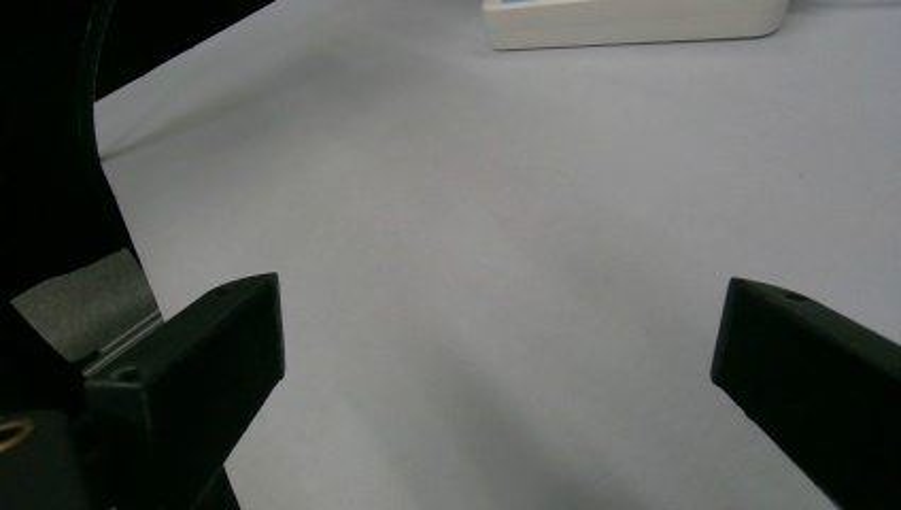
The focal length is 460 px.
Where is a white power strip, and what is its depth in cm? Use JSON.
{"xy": [530, 24], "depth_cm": 28.2}
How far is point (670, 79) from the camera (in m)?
0.237
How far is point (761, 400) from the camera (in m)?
0.082
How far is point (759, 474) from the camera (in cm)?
12.3
